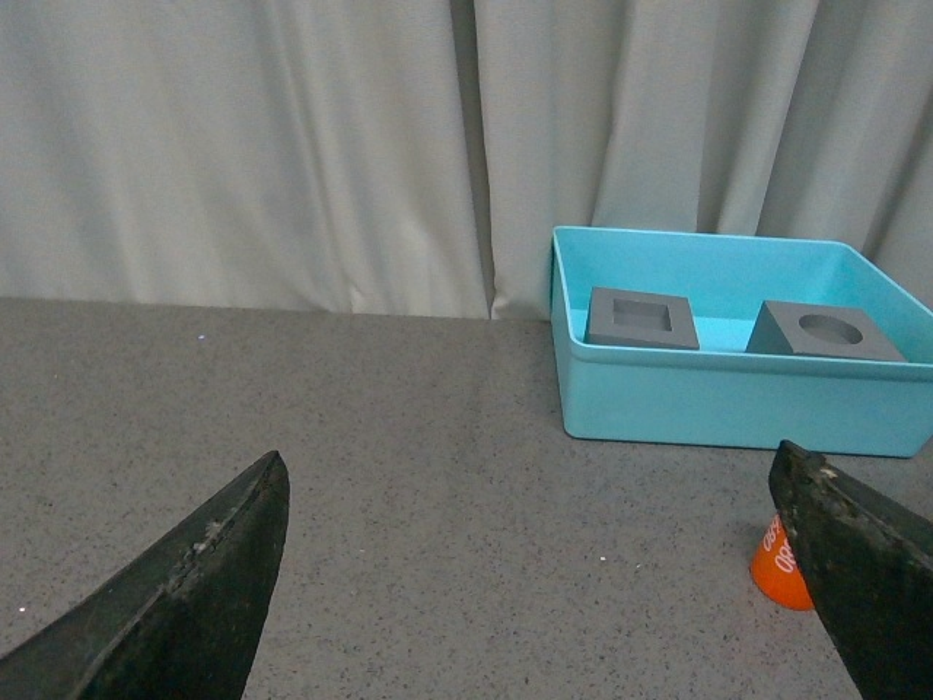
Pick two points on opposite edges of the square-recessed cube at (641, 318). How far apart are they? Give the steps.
Physical size ≈ 9.2 cm
Edges: (589, 314), (693, 323)
Size in the image = √((693 - 589)² + (323 - 314)²) = 104 px
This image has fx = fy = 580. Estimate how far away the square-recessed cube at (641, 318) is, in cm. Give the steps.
Depth = focal length × physical size / size in the image = 580 × 9.2 / 104 = 51.3 cm
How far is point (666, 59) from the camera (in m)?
0.52
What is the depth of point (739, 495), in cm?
45.6
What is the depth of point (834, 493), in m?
0.08
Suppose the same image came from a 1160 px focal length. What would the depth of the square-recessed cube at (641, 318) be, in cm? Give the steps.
Depth = focal length × physical size / size in the image = 1160 × 9.2 / 104 = 102.6 cm
